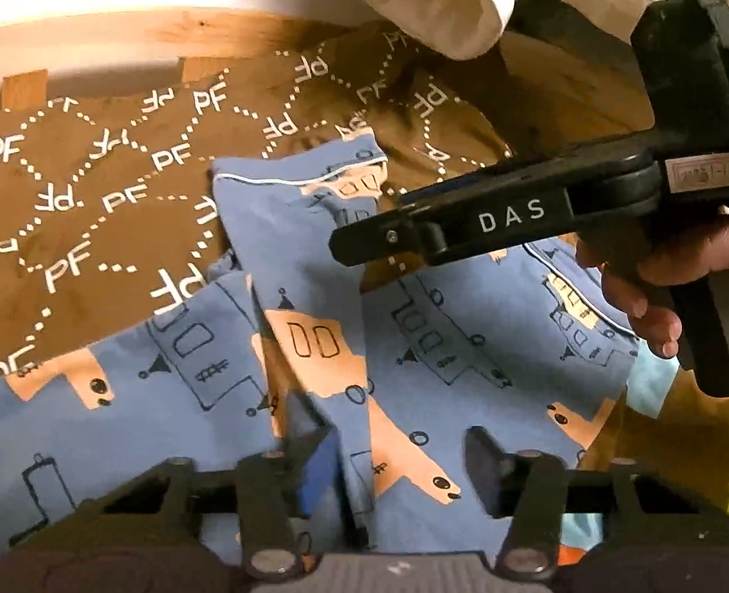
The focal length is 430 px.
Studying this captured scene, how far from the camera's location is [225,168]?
28.2cm

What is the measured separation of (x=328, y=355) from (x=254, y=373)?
0.112 ft

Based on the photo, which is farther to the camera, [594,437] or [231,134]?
[231,134]

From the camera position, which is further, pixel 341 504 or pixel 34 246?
pixel 34 246

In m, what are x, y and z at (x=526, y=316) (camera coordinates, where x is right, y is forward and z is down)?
(0.105, 0.270, 0.012)

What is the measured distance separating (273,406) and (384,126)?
265 millimetres

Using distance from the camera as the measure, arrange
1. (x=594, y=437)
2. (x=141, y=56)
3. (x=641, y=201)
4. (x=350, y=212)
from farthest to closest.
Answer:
(x=141, y=56) > (x=350, y=212) > (x=594, y=437) > (x=641, y=201)

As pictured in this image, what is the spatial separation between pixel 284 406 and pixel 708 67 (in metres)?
0.21

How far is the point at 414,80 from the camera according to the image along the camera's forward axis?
38.2cm

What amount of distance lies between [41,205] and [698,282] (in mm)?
387

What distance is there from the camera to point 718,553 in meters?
0.04

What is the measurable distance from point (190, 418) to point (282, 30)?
0.42 m

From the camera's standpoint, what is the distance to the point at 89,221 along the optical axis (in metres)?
0.23

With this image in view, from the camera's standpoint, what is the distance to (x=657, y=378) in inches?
9.67

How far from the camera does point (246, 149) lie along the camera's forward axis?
1.080 feet

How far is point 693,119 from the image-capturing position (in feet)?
0.36

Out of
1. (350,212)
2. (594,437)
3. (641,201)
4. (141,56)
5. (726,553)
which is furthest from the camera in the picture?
(141,56)

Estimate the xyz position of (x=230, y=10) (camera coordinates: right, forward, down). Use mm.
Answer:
(-143, 359, -295)

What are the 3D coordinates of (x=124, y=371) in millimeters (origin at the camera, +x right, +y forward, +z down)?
(-103, 162, 29)

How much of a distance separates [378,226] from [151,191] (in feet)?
0.60

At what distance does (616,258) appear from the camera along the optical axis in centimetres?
15.8

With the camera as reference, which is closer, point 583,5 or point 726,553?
point 726,553

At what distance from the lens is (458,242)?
142 mm
